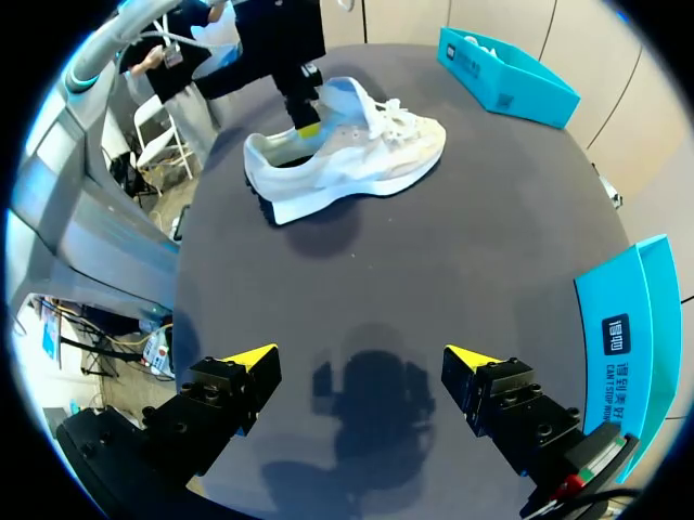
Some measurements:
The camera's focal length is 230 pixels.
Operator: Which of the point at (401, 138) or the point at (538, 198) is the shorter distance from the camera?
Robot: the point at (401, 138)
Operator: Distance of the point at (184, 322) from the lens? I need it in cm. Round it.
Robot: 26 cm
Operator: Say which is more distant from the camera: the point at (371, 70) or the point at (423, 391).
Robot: the point at (371, 70)
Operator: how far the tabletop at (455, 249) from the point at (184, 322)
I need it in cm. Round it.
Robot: 40 cm
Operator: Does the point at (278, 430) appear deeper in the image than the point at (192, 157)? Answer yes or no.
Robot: no
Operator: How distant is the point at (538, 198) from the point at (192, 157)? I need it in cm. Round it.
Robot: 239 cm
